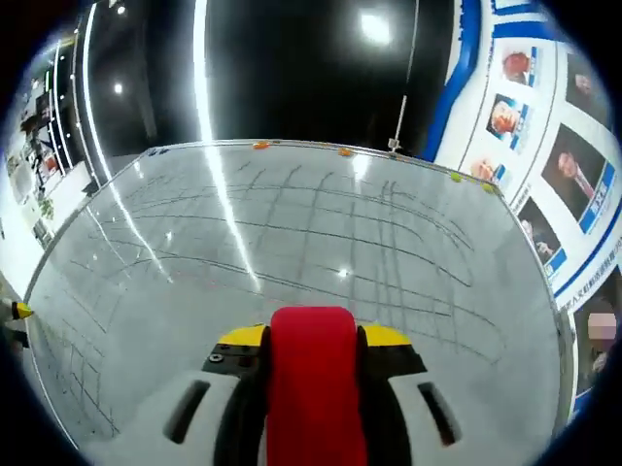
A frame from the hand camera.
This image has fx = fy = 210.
(1) Give an estimate of the distance between the red eraser @ column 312, row 379 and the whiteboard @ column 292, row 272. Measure in inches. Answer in JSON.
Solution: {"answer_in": 3.5}
(2) Would the whiteboard @ column 292, row 272 be more than 9 in from the camera in this shot? Answer in JSON.
Solution: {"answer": false}
(3) Tell me which of the red eraser @ column 312, row 379 and the spot at column 234, row 252 sits nearer to the lens. Answer in JSON.
Solution: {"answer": "red eraser @ column 312, row 379"}
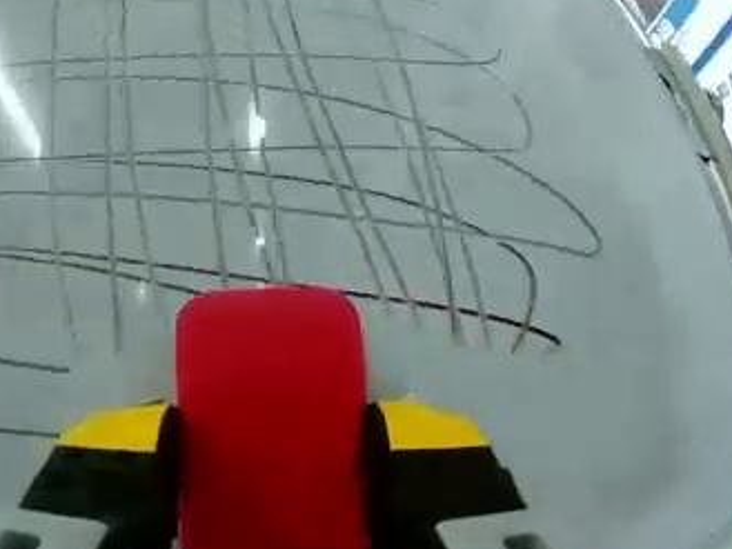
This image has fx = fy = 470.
(4) Give an estimate of the distance between the white glossy whiteboard @ column 221, row 103 and the grey looping scribbles @ column 221, row 147. Measure in inches. Answer in JSON.
Solution: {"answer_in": 0.8}
(5) Would the grey looping scribbles @ column 221, row 147 be more than 9.5 in from the camera in this shot? Answer in JSON.
Solution: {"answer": false}
(6) Tell me which of the spot at column 145, row 292 and the red rounded-rectangle eraser @ column 272, row 470 sits nearer to the lens. Answer in JSON.
Solution: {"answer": "red rounded-rectangle eraser @ column 272, row 470"}
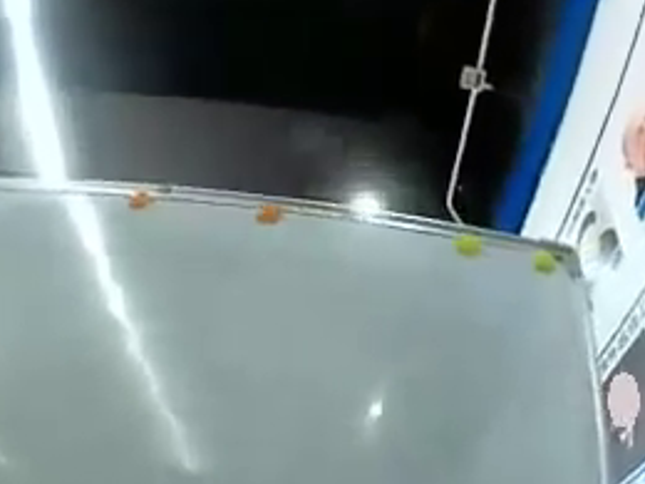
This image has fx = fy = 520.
(7) Give an estimate of the distance between the spot at column 13, row 261 and the spot at column 95, row 380. Measure in inches. Answer in JSON.
Solution: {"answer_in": 8.6}
(8) Would the spot at column 539, row 177 be more than 150 in from the camera in this shot? Answer in JSON.
Solution: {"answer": false}
(9) Tell me which of the spot at column 95, row 380 and the spot at column 291, row 152 sits nearer to the lens. Answer in JSON.
Solution: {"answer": "spot at column 95, row 380"}
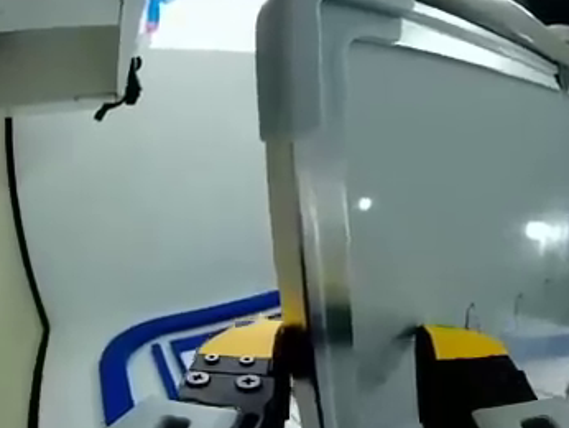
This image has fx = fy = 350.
(10) Give an estimate of the distance between the spot at column 263, row 384 and the spot at column 104, row 247. Measure in inches. Answer in JSON.
Solution: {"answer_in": 54.3}
(11) Would the blue-bordered floor graphic @ column 165, row 344 be more than 80 in from the camera in this shot? Answer in JSON.
Solution: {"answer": false}
(12) Tell me which of the spot at column 300, row 150 and the spot at column 497, row 163 sits nearer to the lens. Answer in JSON.
Solution: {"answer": "spot at column 300, row 150"}
